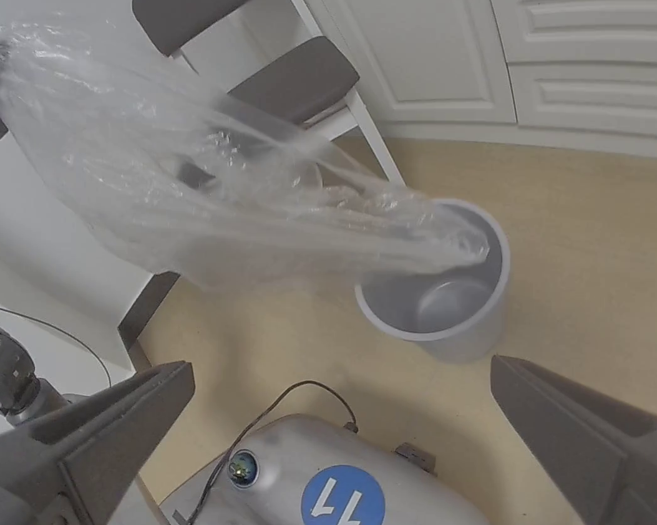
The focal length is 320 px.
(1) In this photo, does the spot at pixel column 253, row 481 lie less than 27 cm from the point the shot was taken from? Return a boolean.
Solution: False
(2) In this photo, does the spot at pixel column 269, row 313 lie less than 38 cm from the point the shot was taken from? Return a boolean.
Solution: False
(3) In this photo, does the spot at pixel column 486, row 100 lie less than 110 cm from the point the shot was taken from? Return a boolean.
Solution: True
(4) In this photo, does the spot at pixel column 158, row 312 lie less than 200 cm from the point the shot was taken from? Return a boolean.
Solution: True
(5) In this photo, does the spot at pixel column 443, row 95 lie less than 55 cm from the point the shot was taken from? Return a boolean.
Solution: False
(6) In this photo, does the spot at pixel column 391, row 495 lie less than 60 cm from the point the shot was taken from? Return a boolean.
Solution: True
